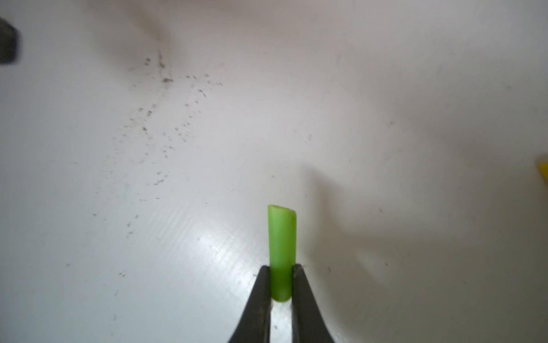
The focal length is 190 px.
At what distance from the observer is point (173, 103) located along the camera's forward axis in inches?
6.54

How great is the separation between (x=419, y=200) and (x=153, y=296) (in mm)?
195

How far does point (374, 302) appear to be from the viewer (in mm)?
115

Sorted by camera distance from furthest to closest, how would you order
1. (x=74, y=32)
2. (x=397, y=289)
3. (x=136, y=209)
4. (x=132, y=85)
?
1. (x=74, y=32)
2. (x=132, y=85)
3. (x=136, y=209)
4. (x=397, y=289)

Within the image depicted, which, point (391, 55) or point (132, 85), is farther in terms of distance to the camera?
point (132, 85)

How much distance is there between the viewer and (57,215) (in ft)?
0.565

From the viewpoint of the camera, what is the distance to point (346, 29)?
5.74 inches

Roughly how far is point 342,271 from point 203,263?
0.316 feet

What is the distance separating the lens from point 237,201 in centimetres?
14.0

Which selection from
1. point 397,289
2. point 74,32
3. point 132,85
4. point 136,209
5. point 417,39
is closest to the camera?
point 397,289

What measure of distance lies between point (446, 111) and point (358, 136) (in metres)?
0.056

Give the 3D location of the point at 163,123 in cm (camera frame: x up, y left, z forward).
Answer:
(3.5, 10.0, 16.5)

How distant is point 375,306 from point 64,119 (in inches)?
12.04

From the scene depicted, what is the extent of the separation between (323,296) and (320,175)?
72 mm

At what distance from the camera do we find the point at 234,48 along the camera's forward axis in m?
0.162

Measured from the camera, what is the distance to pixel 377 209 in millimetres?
122

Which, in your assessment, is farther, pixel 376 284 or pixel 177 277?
pixel 177 277

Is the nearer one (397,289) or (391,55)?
(397,289)

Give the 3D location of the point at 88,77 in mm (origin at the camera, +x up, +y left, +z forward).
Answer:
(83, 192, 192)

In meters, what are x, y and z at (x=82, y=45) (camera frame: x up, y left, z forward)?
(0.119, 0.208, 0.201)

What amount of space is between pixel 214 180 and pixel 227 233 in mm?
38

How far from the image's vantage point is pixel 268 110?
0.481ft

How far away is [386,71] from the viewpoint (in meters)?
0.135
